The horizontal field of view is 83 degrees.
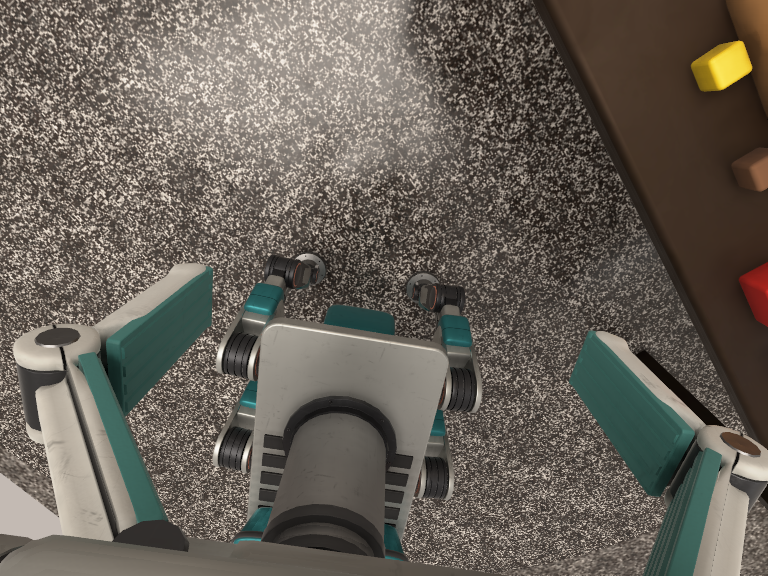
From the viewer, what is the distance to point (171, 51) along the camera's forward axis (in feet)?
3.403

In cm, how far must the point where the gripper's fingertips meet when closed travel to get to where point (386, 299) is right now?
109.5

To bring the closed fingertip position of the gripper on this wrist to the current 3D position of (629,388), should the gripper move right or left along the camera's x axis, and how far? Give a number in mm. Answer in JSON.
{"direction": "right", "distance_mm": 72}

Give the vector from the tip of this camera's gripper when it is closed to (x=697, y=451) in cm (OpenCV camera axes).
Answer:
(7.7, 2.9, -5.5)

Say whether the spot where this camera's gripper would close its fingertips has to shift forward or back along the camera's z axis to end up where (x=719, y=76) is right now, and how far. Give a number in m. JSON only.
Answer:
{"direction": "forward", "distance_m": 0.180}

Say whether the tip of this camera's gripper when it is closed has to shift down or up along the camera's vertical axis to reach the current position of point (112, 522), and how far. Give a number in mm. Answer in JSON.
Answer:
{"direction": "down", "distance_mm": 23}

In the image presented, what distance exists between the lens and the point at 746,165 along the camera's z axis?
0.384 m

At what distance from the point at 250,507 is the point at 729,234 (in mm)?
849

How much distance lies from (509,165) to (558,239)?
0.812 ft

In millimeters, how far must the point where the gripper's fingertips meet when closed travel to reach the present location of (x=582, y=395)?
74

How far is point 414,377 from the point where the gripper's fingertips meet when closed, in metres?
0.557

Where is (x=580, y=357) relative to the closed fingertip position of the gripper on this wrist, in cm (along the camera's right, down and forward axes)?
(7.1, 1.2, 0.0)

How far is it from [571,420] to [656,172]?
1.193 metres

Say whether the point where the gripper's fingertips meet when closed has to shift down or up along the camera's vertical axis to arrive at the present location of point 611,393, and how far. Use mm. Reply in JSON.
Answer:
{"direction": "down", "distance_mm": 21}

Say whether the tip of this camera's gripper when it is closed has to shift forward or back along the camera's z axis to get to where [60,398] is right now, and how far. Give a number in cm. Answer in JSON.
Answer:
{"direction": "back", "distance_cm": 7.5}

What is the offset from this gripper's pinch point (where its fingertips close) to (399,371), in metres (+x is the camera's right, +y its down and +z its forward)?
(0.019, 0.120, 0.536)

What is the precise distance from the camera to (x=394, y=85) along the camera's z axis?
1.056 m

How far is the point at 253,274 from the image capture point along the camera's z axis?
4.084 ft

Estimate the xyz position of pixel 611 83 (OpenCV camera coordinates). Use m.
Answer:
(0.197, -0.177, 0.380)

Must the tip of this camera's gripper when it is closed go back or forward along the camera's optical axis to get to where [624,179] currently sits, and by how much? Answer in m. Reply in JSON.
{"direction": "forward", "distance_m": 0.257}
